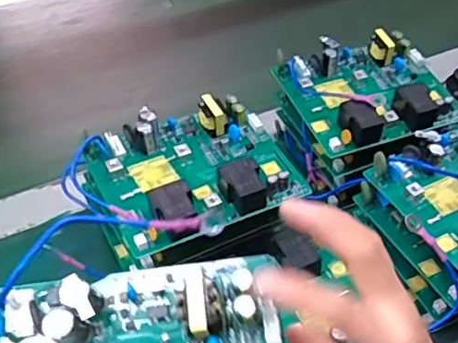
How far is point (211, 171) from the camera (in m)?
0.39
